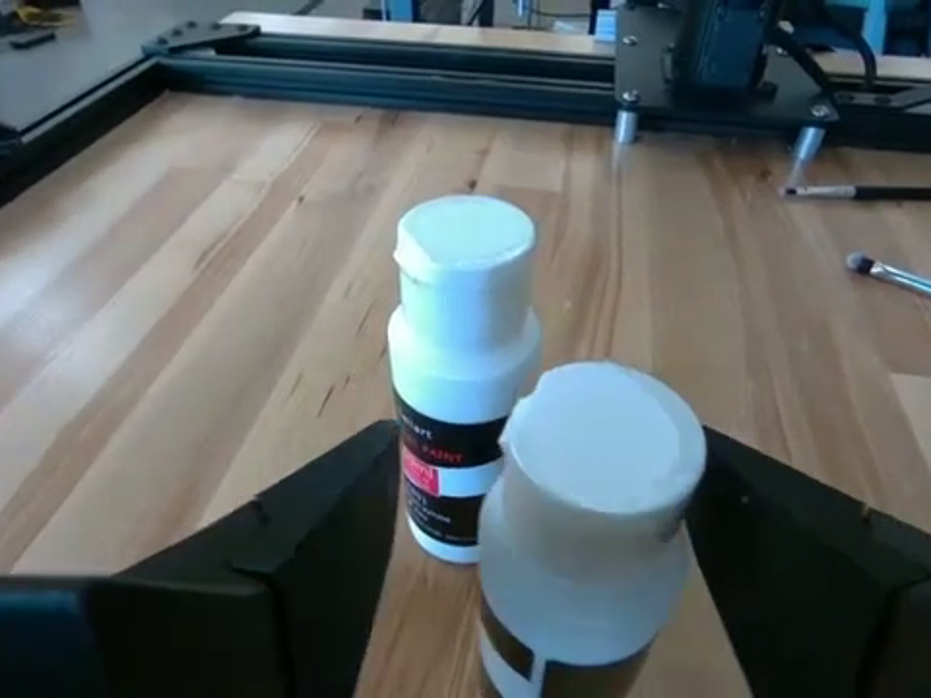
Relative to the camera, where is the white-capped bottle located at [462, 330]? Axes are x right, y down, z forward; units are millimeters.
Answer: (-4, -5, 122)
